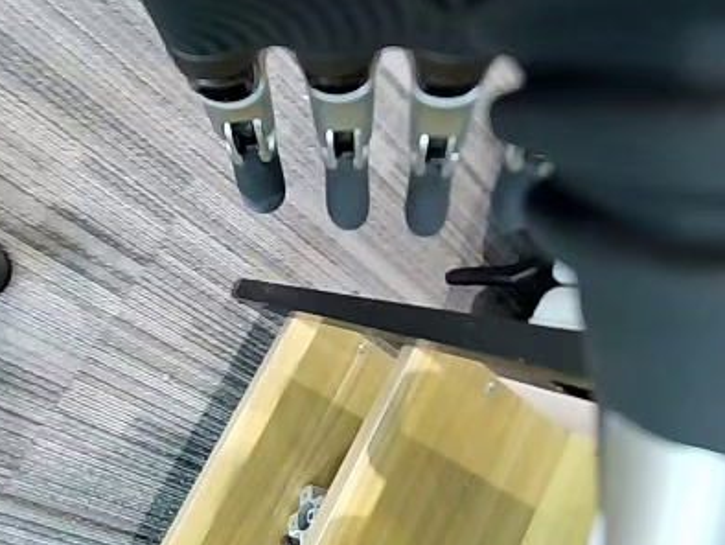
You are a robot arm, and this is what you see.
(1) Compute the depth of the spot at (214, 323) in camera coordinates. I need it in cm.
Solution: approx. 61.4 cm
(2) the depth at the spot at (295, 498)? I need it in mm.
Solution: approx. 553 mm
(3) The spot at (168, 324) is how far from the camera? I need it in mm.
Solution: approx. 591 mm
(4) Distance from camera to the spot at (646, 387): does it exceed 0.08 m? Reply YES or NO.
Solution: NO
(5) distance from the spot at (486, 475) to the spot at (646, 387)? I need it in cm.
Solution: approx. 40.7 cm
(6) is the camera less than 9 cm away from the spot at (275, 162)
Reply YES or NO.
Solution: NO
